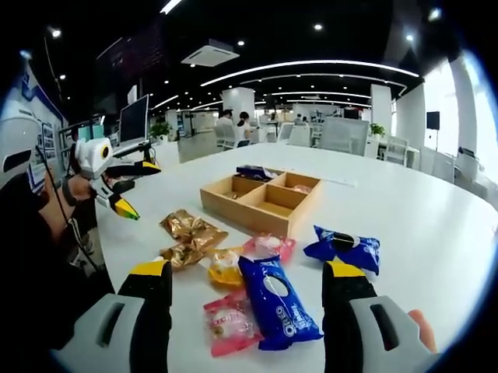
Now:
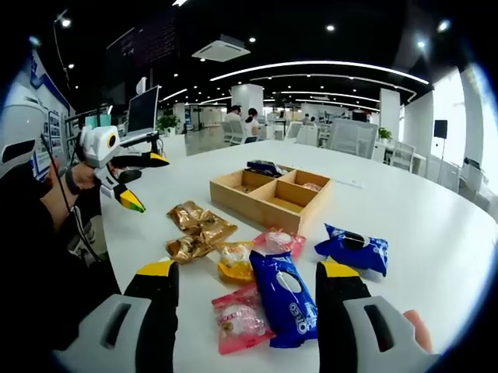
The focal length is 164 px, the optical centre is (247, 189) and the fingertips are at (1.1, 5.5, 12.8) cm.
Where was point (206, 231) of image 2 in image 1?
[197, 239]
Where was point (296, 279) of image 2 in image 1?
[283, 283]
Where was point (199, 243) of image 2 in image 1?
[190, 250]
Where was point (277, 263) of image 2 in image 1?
[264, 268]
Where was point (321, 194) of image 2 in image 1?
[311, 196]
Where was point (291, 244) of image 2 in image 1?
[280, 248]
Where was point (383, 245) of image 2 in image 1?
[374, 244]
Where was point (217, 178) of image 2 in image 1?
[207, 185]
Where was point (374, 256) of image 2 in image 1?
[365, 256]
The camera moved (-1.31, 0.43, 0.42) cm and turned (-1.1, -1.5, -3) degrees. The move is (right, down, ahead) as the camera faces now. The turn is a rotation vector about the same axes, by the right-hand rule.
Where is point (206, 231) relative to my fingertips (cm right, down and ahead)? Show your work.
Same point in image 1: (197, 239)
Lens distortion: small
Without the rotation = (197, 239) rotated by (1.1, 1.5, 3) degrees = (199, 233)
Parallax in x = 199 − 206 = -7 px, too small to triangulate
Depth by eye ≈ 23.6 cm
Right of the camera ≈ -6.2 cm
Down from the camera ≈ 6.4 cm
Offset = (right, down, depth) − fingertips = (-6.2, 6.4, 23.6) − (1.1, 5.5, 12.8) = (-7.3, 0.9, 10.8) cm
Would the fingertips close on that exact spot? no
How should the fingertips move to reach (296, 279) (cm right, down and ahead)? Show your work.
Same point in image 1: (283, 283)
Lens distortion: too large to triangulate
Depth by eye ≈ 13.5 cm
Right of the camera ≈ 4.6 cm
Down from the camera ≈ 8.6 cm
Offset = (right, down, depth) − fingertips = (4.6, 8.6, 13.5) − (1.1, 5.5, 12.8) = (3.5, 3.1, 0.7) cm
Would the fingertips close on that exact spot? no
